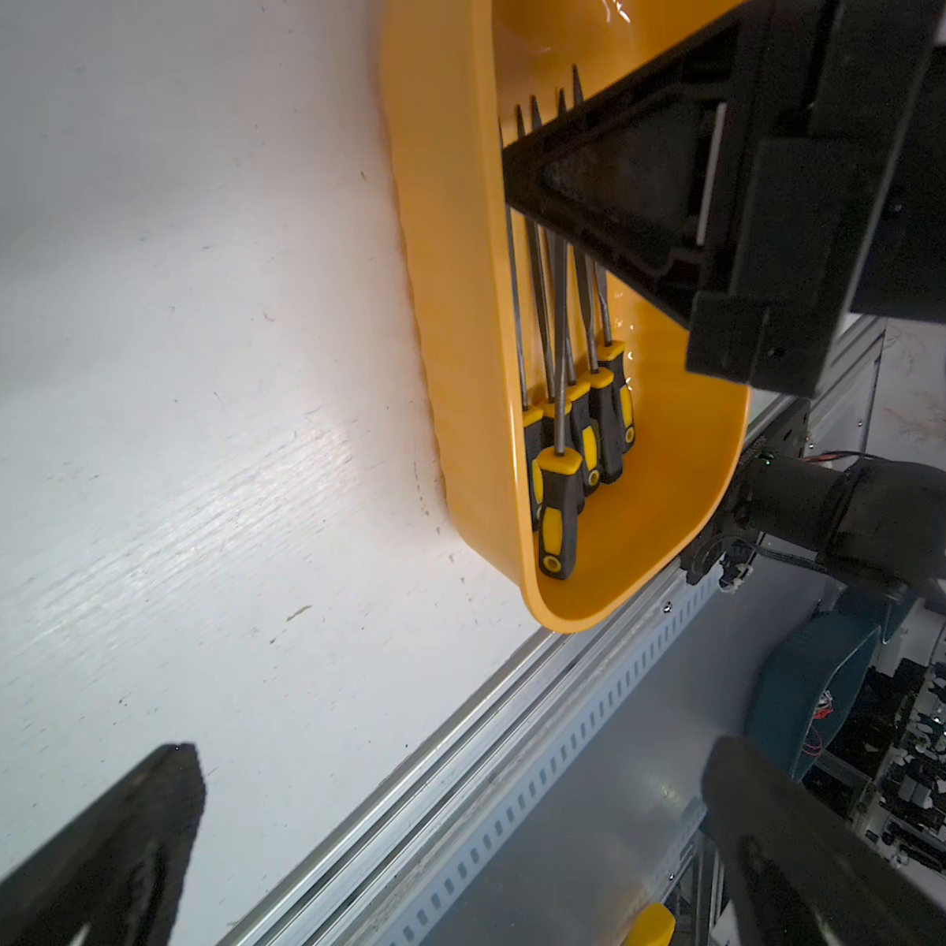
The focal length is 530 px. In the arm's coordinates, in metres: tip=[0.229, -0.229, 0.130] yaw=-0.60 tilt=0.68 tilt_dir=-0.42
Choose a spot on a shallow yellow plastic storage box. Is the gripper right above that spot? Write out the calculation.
Shallow yellow plastic storage box: at (467, 54)
Where the gripper would land: (238, 520)
Gap right in the image ≈ 0.055 m
Gap up in the image ≈ 0.124 m
Image right, in the arm's axes = (cos(yaw), sin(yaw)) = (cos(-0.60), sin(-0.60)) = (0.825, -0.565)
Image up, in the arm's axes = (-sin(yaw), cos(yaw)) = (0.565, 0.825)
Move = gap right · image right + gap up · image up = 0.055 · (0.825, -0.565) + 0.124 · (0.565, 0.825) = (0.115, 0.071) m
New position = tip + move = (0.229, -0.229) + (0.115, 0.071) = (0.344, -0.158) m
Distance to move = √(0.115² + 0.071²) = 0.135 m
Lined up (within 0.02 m)? 0.135 ≥ 0.02, so no
